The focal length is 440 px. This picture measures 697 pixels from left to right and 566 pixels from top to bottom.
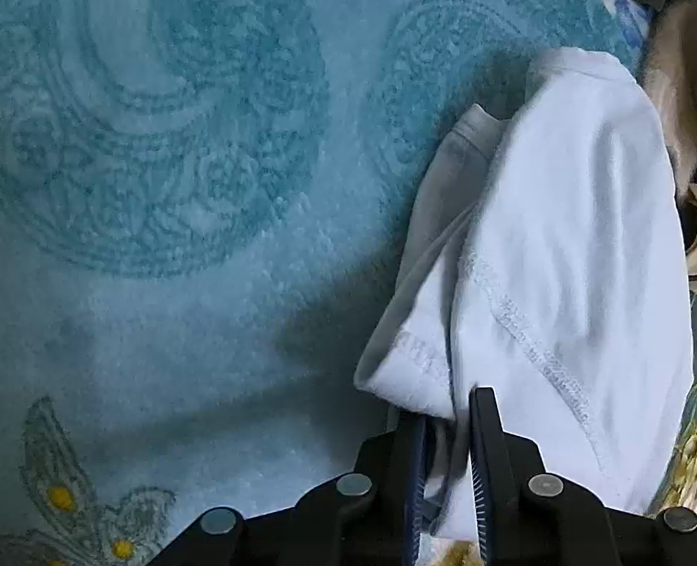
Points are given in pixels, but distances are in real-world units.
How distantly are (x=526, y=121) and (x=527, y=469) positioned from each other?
0.114m

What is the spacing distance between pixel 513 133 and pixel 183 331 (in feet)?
0.407

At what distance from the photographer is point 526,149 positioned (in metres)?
0.135

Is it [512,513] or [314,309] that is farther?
[314,309]

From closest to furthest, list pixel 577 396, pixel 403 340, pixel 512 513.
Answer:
pixel 512 513, pixel 403 340, pixel 577 396

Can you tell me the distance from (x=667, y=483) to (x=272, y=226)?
42.2 cm

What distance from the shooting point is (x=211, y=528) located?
7.0 cm

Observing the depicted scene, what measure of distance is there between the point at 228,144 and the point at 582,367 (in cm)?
13.8

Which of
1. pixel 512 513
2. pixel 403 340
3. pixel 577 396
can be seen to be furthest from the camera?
pixel 577 396

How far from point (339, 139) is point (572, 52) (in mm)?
105

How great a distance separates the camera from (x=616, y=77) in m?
0.151

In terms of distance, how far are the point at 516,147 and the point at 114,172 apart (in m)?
0.126

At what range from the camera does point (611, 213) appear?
14.3 centimetres

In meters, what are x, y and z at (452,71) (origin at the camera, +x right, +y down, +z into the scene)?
(0.038, -0.084, 0.156)

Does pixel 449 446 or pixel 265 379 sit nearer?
pixel 449 446

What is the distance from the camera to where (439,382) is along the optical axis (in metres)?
0.113

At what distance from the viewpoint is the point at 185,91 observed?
11.7 centimetres

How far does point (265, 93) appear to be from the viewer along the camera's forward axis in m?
0.127

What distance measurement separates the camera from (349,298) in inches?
5.89

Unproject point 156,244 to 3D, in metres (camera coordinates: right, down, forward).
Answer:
(-0.057, -0.011, 0.121)

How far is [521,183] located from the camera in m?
0.133

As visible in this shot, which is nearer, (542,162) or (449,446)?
(449,446)

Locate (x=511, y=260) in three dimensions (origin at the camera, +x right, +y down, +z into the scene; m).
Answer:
(0.050, -0.007, 0.130)
